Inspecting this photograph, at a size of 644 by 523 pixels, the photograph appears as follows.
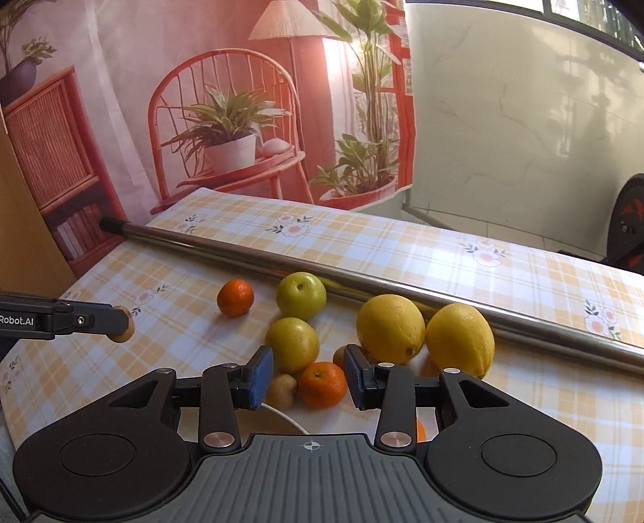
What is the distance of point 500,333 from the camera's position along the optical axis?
233mm

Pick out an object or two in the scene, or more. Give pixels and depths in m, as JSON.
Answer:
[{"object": "small orange", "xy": [322, 384], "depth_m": 0.213}, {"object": "red chair", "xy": [226, 120], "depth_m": 0.665}]

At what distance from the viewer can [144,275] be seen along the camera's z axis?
398 mm

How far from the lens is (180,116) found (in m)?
0.60

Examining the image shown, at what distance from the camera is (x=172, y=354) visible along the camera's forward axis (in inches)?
11.21

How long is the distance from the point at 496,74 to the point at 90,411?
136.6 centimetres

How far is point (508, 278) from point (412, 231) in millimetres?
149

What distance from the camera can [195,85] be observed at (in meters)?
0.57

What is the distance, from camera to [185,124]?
0.61 m

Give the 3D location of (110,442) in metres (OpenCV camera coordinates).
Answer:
(-0.043, 0.035, 0.048)

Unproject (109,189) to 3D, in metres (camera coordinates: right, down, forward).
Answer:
(-0.478, -0.220, 0.584)

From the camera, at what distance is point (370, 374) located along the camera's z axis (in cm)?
10.0

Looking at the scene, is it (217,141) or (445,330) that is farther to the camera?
(217,141)

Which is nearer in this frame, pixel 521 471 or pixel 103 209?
pixel 521 471

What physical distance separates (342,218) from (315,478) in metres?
0.42

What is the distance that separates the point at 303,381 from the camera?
0.721 feet

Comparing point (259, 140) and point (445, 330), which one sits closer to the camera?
point (445, 330)

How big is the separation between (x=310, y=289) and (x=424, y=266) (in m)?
0.15
